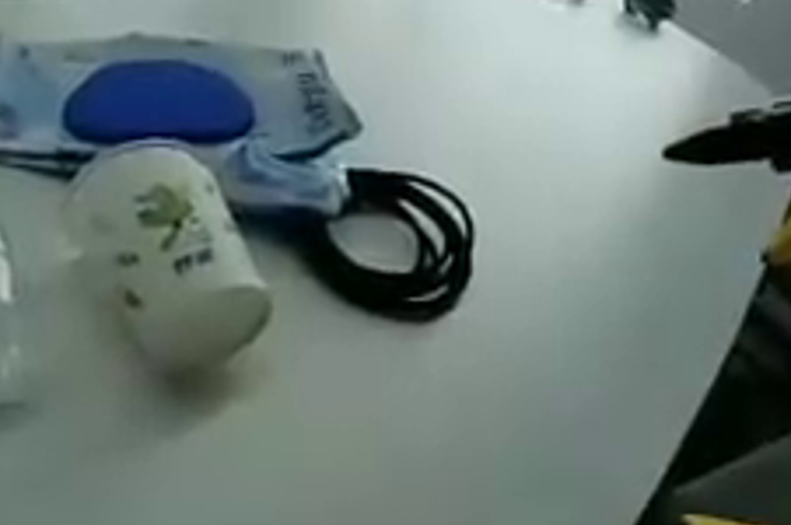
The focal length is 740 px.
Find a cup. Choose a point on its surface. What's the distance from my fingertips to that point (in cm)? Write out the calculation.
Where the fingertips would meet: at (281, 499), depth ≈ 12.4 cm
Cup: at (169, 250), depth ≈ 28.0 cm
Forward = object depth − fingertip depth = 28.0 − 12.4 = 15.6 cm
Right of the fingertips ≈ -4.6 cm
Down from the fingertips ≈ -3.7 cm
Distance = √(forward² + right² + down²) = √(15.6² + (-4.6)² + (-3.7)²) = 16.7 cm
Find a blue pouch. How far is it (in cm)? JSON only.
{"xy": [166, 106], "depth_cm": 42.2}
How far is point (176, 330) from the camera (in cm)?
27.5
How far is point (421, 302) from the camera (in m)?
0.382
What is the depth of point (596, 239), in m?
0.527
